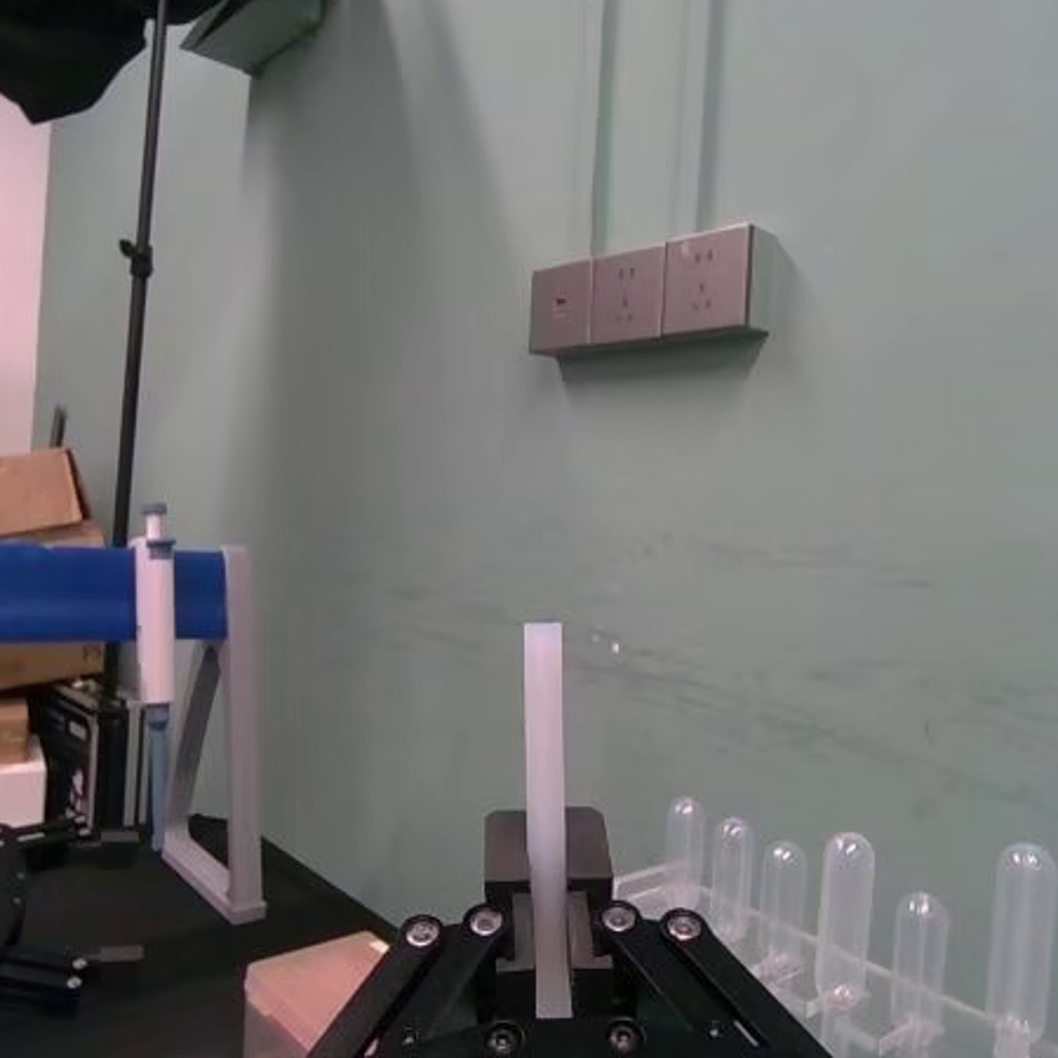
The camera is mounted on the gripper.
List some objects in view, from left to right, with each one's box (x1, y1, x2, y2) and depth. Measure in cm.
- clear plastic test tube: [665, 797, 705, 908], 33.6 cm
- clear plastic test tube: [708, 818, 755, 945], 31.9 cm
- clear plastic test tube: [757, 839, 806, 980], 29.7 cm
- clear plastic test tube: [813, 832, 875, 1013], 27.7 cm
- clear plastic test tube: [891, 891, 950, 1051], 25.9 cm
- clear plastic test tube: [985, 844, 1058, 1058], 24.8 cm

